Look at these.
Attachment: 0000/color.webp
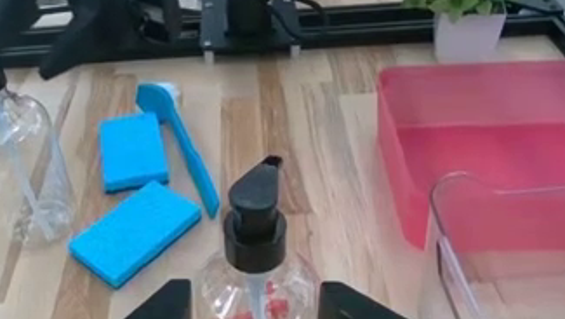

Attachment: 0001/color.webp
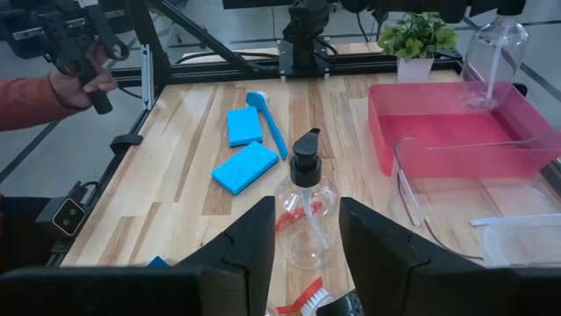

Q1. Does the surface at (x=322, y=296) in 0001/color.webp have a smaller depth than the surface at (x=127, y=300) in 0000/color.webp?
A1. yes

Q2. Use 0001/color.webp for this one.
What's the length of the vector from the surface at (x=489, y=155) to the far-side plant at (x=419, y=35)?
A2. about 26.1cm

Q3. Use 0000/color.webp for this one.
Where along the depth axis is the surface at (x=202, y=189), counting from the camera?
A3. about 49.5cm

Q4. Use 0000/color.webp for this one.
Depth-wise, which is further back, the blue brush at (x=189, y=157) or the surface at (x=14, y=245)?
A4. the blue brush at (x=189, y=157)

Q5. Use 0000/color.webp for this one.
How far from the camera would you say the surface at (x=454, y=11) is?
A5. about 57.5cm

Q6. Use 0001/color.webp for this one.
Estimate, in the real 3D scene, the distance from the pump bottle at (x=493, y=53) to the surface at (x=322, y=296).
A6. about 43.5cm

